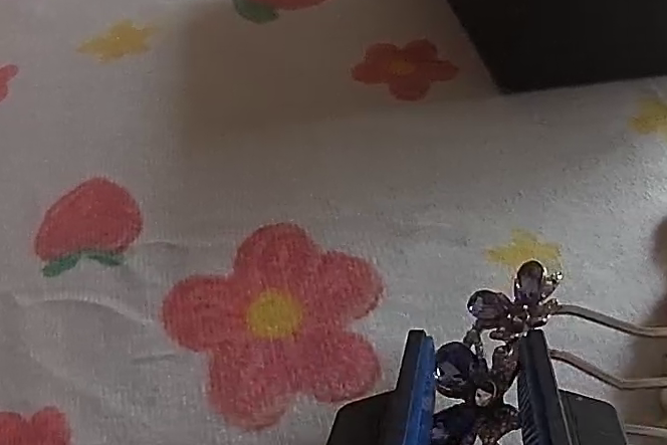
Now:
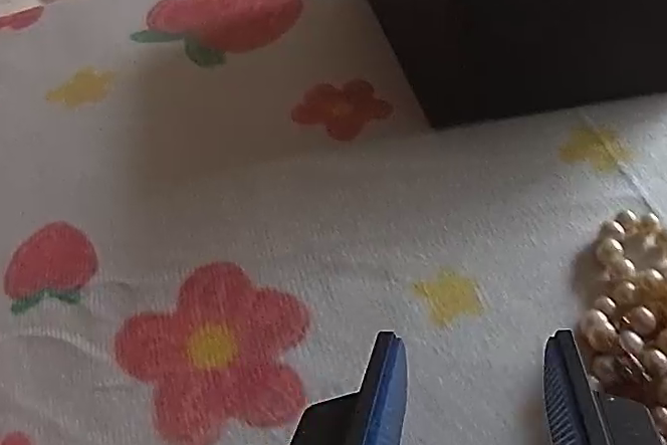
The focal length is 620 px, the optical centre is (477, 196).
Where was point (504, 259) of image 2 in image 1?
[584, 227]
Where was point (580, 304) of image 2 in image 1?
[662, 276]
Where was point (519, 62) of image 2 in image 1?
[595, 27]
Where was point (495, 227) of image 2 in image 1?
[573, 194]
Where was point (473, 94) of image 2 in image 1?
[546, 58]
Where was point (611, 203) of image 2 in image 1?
out of view
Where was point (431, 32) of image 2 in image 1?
out of view
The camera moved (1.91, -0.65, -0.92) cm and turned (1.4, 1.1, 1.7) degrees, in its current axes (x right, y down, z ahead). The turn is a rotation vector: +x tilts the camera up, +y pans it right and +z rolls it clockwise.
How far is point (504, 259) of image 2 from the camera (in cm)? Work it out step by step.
Match in image 1: (584, 227)
Lens distortion: small
Without the rotation = (584, 227) rotated by (-1.4, -1.1, -1.7) degrees = (573, 239)
Shift in x = 573 - 504 = 69 px
Pixels from centre = 573 - 477 = 96 px
Depth = (focal length * move right - pixels from centre * move ahead) / shift = (620 * 1.91 - 96 * (-0.92)) / 69 = (1184.2 - (-88.32)) / 69 = 1272.52 / 69 = 18.4 cm
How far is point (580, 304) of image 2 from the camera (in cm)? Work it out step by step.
Match in image 1: (662, 276)
Lens distortion: too large to triangulate
Depth by eye ≈ 17.2 cm
